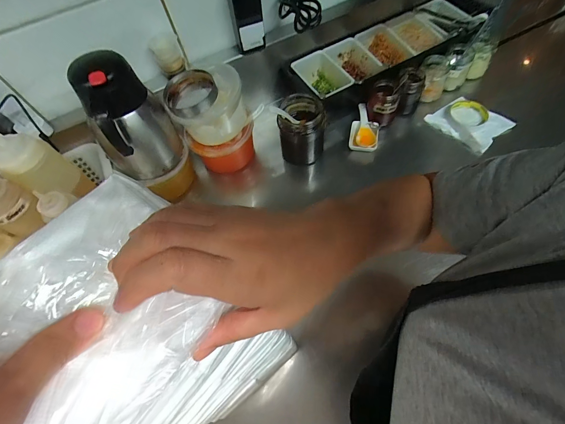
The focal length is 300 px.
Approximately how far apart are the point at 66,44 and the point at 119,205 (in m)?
0.51

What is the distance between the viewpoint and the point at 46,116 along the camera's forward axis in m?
0.59

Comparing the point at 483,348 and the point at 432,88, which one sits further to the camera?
the point at 432,88

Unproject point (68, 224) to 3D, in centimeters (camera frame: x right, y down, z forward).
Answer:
(-14.6, 0.8, 20.3)

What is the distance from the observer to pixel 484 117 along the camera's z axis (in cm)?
67.3

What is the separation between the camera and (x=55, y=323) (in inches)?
6.09

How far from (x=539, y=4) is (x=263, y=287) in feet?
3.25

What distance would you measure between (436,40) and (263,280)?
2.690 feet

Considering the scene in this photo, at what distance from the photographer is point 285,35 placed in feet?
2.23

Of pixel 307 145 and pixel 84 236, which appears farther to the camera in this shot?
pixel 307 145

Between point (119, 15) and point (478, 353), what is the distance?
26.89 inches

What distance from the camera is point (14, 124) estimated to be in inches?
21.92

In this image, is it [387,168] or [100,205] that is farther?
[387,168]

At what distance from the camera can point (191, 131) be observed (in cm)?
58.2

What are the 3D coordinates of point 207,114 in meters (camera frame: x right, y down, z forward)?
(-0.137, -0.178, 0.546)

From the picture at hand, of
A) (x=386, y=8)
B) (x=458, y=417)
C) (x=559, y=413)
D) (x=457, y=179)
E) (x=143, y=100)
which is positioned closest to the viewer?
(x=559, y=413)

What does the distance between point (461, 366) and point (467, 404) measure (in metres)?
0.02

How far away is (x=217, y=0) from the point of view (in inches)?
23.96

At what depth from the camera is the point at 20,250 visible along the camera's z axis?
188 mm

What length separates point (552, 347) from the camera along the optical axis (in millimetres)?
170

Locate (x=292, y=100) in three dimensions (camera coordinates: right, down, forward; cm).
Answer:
(2.2, -23.2, 62.0)

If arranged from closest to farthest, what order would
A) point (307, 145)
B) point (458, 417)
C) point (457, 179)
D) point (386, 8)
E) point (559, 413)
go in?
point (559, 413)
point (458, 417)
point (457, 179)
point (307, 145)
point (386, 8)

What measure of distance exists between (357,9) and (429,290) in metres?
0.70
